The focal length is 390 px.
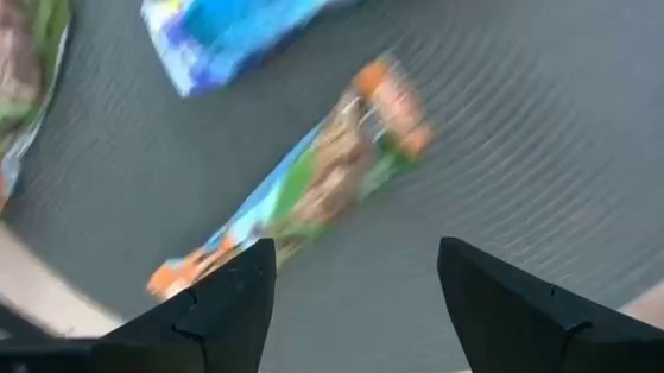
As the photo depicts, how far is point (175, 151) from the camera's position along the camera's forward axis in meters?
0.166

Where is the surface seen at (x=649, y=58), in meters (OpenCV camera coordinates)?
(0.113, -0.046, 0.138)

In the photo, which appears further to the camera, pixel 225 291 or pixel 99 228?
pixel 99 228

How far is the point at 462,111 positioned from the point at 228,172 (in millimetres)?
101

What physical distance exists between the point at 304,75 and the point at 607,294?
0.159m

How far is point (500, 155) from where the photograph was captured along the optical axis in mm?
156

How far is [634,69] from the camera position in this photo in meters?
0.139

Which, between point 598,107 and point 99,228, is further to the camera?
point 99,228

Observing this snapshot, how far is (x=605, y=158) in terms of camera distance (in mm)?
149

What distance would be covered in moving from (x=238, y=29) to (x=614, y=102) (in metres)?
0.140

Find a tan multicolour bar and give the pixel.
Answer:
(309,188)

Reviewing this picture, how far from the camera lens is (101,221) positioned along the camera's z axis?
0.183m

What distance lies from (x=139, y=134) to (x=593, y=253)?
0.199 metres

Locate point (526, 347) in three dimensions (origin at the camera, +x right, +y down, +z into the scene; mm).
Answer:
(34, 28, 67)

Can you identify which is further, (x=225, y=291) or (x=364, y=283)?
(x=364, y=283)

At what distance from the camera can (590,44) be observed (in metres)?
0.138

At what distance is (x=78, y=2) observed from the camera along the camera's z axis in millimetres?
152

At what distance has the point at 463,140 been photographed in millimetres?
155
